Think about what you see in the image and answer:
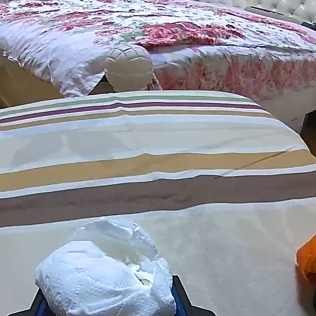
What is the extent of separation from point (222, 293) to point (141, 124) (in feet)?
0.590

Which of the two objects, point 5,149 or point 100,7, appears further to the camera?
point 100,7

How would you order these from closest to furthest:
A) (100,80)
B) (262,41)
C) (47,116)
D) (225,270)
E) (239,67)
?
(225,270)
(47,116)
(100,80)
(239,67)
(262,41)

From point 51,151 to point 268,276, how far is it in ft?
0.627

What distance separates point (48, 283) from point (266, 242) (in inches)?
5.35

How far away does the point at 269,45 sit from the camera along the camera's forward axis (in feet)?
3.017

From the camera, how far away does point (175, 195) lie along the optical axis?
19.3 centimetres

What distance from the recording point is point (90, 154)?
0.228m

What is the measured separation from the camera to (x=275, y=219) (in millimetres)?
184

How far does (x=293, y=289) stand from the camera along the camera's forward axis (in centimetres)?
13.9

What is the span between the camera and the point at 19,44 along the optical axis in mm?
829

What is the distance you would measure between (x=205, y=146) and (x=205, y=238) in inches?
4.08

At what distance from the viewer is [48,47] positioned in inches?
25.46

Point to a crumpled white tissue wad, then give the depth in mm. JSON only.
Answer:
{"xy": [106, 299], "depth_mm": 79}

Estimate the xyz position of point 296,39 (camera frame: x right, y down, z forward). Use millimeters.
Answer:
(699, -614, 1210)

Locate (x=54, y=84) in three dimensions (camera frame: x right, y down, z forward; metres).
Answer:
(-0.217, -0.169, 0.582)

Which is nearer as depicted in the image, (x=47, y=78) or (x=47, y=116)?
(x=47, y=116)

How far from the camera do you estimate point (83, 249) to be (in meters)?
0.096
